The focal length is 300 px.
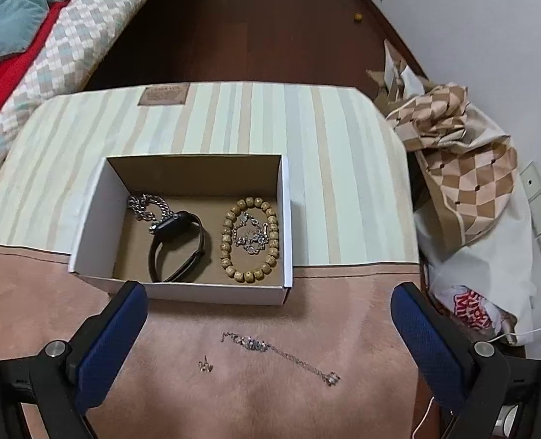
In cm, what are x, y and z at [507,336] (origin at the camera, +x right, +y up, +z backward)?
(53.8, -28.0, -49.4)

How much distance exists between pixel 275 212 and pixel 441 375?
25.7 cm

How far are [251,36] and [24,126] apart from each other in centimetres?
119.0

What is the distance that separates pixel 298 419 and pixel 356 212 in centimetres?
22.2

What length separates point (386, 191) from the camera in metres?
0.34

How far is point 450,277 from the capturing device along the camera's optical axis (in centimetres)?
62.9

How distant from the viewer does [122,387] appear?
233 millimetres

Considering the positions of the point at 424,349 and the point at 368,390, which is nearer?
the point at 424,349

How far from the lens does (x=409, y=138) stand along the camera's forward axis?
0.60m

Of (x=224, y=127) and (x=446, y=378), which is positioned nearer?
(x=446, y=378)

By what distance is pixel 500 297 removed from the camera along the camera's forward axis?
504 millimetres

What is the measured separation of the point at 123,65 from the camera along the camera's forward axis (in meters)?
1.16

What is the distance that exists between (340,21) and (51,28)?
142.7 cm

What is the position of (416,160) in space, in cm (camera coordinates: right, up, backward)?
(35.5, 13.8, -66.6)

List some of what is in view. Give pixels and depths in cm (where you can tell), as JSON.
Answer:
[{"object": "thin silver chain bracelet", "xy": [255, 345]}, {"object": "black watch", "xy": [178, 246], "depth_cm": 30.1}, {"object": "tiny earring", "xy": [206, 366], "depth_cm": 25.0}, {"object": "wooden bead bracelet", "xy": [251, 241]}, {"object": "white cardboard box", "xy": [94, 231], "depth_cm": 24.9}]

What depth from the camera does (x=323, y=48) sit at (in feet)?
4.02

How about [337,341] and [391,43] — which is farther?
[391,43]

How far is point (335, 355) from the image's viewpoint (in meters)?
0.26
